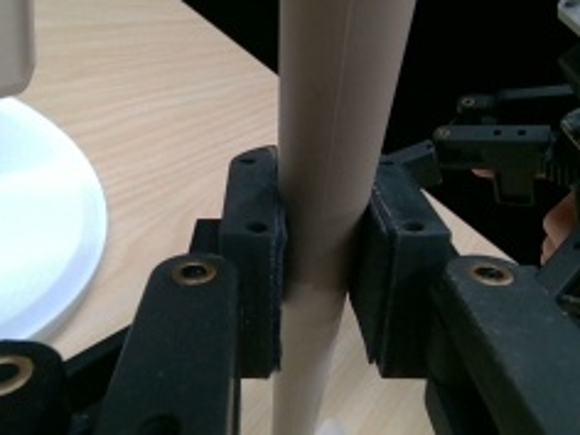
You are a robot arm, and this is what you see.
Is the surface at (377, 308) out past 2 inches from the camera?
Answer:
Yes.
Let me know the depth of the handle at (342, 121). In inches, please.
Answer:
3.1 inches.
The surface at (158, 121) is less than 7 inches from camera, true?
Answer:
No.
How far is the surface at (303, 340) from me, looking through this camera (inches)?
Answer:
4.7 inches.
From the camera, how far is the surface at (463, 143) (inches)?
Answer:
9.7 inches.
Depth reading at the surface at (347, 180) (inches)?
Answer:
3.4 inches.
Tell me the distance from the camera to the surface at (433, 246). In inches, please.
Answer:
3.3 inches.
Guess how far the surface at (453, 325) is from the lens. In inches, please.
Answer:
2.9 inches.
